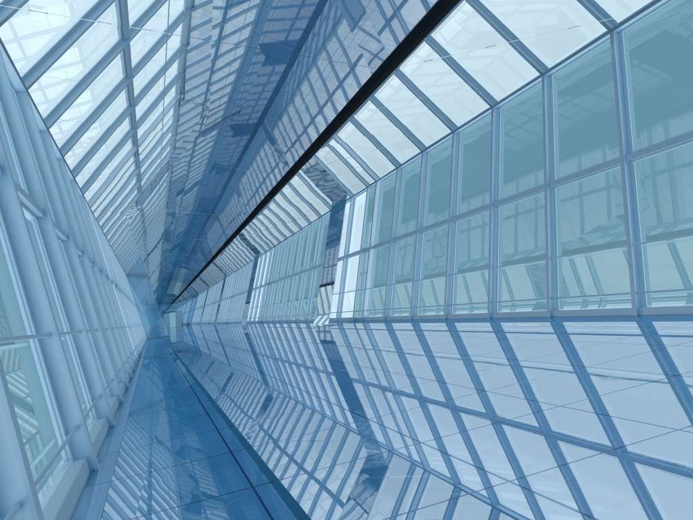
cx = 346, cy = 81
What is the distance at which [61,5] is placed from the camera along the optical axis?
20.7ft

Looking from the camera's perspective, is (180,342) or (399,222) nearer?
(180,342)

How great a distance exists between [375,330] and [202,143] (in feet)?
20.6

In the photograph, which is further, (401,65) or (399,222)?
(399,222)

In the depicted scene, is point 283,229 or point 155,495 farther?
point 283,229

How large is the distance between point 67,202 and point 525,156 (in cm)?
3737

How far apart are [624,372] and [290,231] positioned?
26428 millimetres

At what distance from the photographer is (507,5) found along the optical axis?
669 cm

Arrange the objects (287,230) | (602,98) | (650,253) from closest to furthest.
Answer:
(287,230) < (650,253) < (602,98)

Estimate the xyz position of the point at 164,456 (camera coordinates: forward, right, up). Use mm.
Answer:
(4112, -1309, -2692)

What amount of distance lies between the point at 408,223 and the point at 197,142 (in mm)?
29095

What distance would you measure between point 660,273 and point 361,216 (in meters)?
32.1

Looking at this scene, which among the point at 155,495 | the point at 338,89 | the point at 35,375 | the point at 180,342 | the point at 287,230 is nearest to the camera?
the point at 155,495

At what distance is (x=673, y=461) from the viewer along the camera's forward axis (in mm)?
2500

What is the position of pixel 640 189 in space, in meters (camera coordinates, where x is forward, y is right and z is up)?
(44.09, 22.63, -8.30)

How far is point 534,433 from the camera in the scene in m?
3.23

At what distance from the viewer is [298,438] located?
402 centimetres

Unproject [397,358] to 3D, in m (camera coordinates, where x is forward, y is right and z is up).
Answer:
(7.53, 0.67, -3.64)

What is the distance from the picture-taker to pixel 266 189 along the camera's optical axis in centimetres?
1430

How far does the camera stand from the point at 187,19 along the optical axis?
651 cm

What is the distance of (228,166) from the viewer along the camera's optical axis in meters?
12.3

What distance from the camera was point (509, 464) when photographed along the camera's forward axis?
280cm

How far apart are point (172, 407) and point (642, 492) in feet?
18.2
